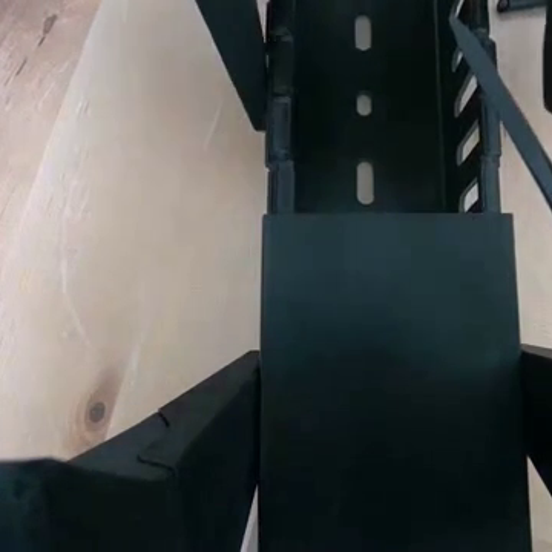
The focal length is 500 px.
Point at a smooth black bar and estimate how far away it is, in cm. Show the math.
Location: (393, 466)
Endpoints: (262, 382), (517, 382)
Size in the image = 517 - 262 = 255 px
Actual size ~ 4.7 cm
Depth = focal length * actual size / size in the image = 500 * 4.7 / 255 = 9.2 cm
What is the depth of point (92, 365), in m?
0.140
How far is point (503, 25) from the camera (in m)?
0.159
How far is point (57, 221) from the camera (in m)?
0.146
